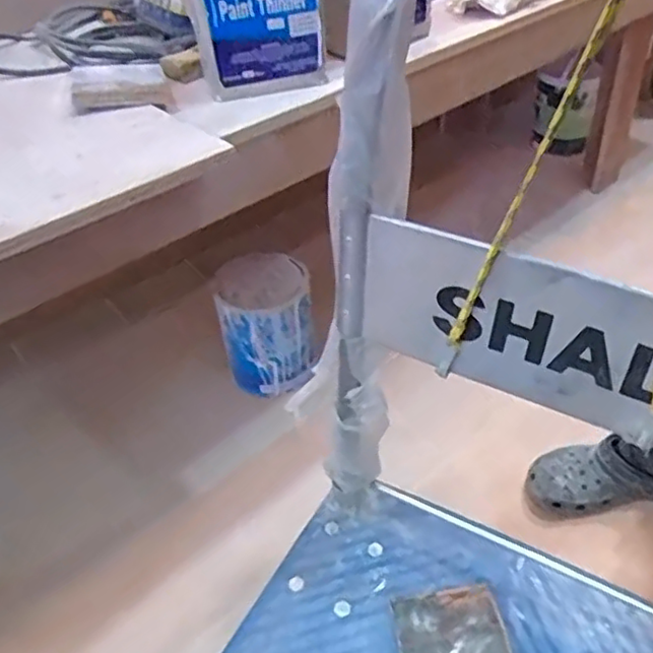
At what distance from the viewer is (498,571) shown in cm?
77.7

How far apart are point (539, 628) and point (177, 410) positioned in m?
0.961

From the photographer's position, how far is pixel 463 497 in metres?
1.031

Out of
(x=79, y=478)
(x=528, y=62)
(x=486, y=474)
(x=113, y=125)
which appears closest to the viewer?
(x=113, y=125)

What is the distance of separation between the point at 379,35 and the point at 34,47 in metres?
0.818

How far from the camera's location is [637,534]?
950mm

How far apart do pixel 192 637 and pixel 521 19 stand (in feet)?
3.495

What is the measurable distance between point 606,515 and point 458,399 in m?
0.289

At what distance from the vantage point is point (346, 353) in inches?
25.99

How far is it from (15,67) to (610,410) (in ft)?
3.102

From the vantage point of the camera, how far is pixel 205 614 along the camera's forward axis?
2.996ft

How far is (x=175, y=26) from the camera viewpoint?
1.055 meters

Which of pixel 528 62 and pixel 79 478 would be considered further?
pixel 79 478

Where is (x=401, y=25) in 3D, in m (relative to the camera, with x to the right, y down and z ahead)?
(0.055, -0.220, 0.480)

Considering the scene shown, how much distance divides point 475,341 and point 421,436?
0.547 m

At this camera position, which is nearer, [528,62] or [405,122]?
[405,122]

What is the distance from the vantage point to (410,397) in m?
1.134

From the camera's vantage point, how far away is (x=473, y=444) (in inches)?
42.74

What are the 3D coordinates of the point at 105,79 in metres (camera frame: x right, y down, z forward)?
(-0.284, -0.318, 0.864)

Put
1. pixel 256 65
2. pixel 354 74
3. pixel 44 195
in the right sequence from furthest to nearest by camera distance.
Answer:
1. pixel 256 65
2. pixel 44 195
3. pixel 354 74

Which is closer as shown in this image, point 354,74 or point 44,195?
point 354,74

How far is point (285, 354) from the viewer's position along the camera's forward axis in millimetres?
1195

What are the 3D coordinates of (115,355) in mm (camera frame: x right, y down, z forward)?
(-444, 61, 1435)
